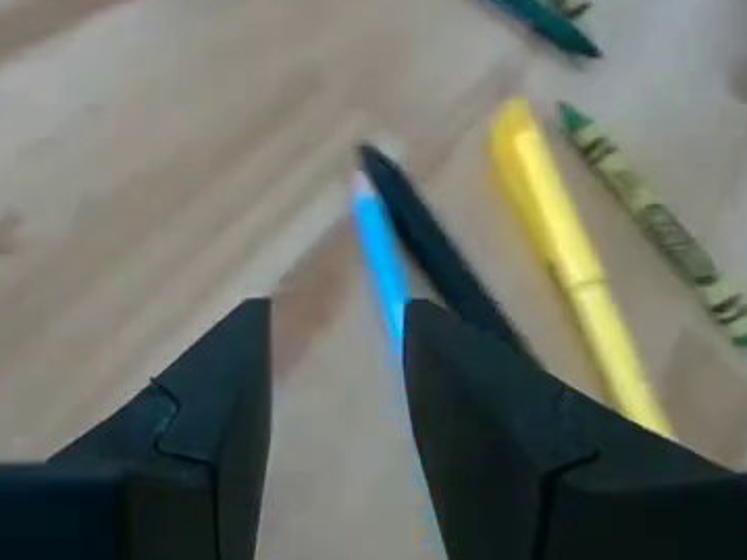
how far is the blue pencil in front of gripper along the direction its pointing
[inches] Leave out the unit.
3.2
Is the green crayon at <725, 302> still farther away than 10 inches along the line the tool tip is pointing? Return a boolean.
False
Does the blue pencil sit on the left-hand side of the gripper in this picture? Return a boolean.
False
Looking at this frame, should the TCP go left to align with the green crayon at <725, 302>? Return a boolean.
False
